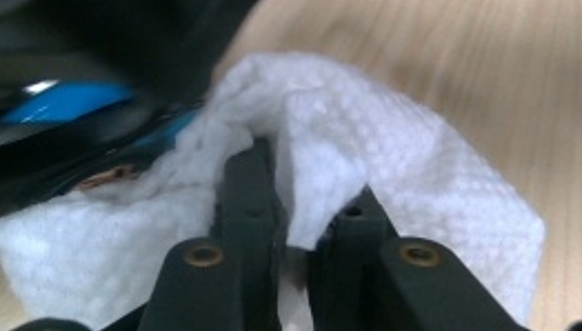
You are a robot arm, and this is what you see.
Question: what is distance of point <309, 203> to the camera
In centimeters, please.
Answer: It's roughly 7.1 cm from the lens.

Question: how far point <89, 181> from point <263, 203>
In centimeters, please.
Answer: About 3.2 cm.

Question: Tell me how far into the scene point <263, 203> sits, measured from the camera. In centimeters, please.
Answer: 7.0 cm.

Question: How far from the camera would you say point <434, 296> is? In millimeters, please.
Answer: It's roughly 56 mm from the lens.

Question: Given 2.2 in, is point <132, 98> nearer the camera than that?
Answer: no

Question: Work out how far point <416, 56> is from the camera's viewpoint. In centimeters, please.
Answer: Its depth is about 15.9 cm.

